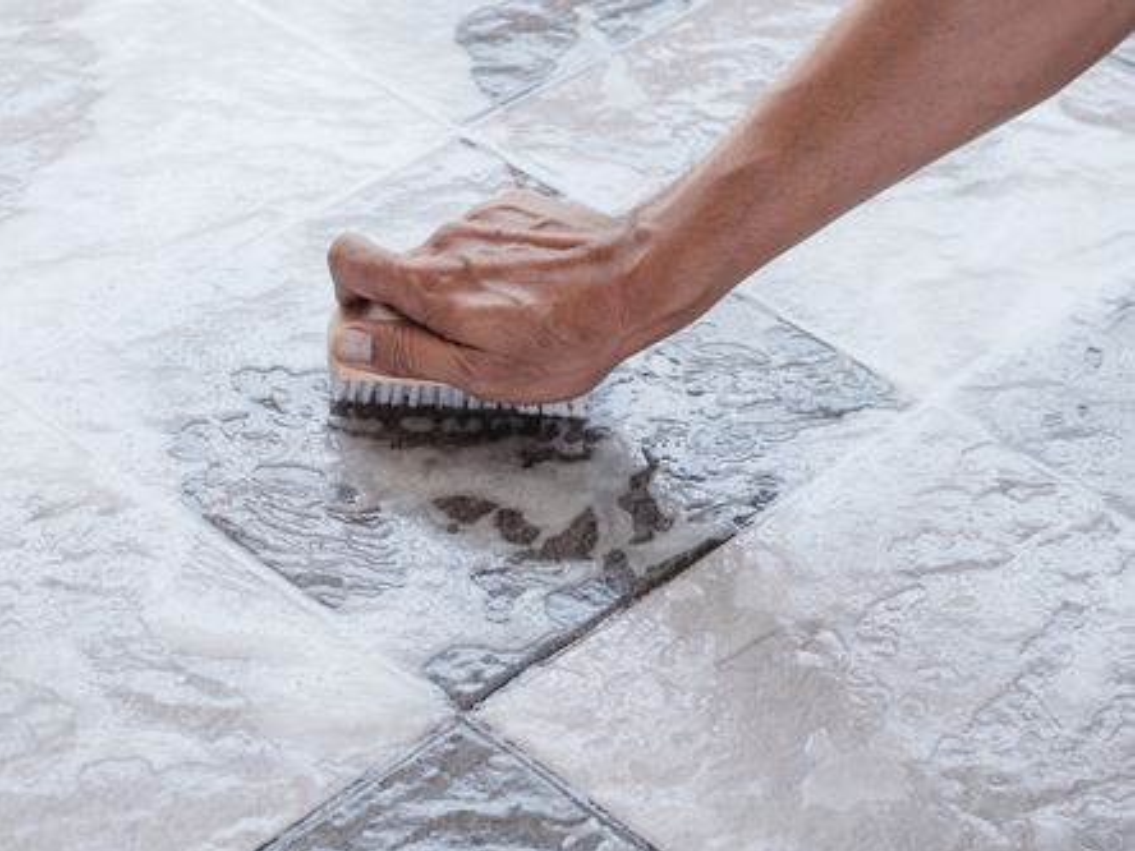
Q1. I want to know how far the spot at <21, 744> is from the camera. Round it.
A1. 5 feet

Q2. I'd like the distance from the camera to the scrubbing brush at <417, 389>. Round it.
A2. 6 feet

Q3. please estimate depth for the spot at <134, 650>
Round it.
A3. 5 feet

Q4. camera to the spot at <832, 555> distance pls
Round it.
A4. 5 feet

